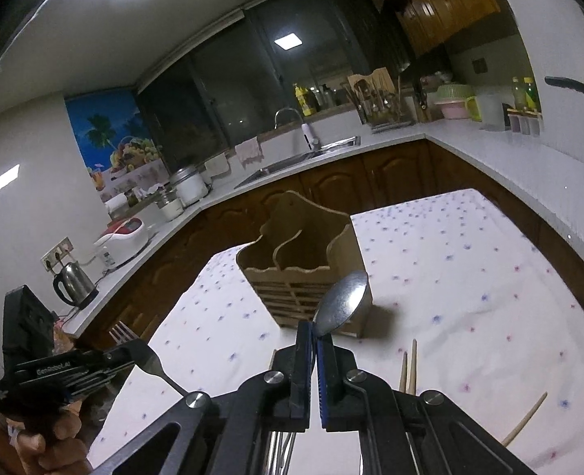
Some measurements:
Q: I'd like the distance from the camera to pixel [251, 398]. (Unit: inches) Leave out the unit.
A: 2.6
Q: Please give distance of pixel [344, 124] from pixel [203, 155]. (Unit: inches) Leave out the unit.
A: 51.6
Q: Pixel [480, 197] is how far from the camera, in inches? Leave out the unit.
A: 17.3
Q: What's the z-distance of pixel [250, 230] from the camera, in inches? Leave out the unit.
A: 62.6
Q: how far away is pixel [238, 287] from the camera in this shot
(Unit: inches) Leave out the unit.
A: 21.2
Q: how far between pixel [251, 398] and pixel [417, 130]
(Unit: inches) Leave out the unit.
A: 56.5
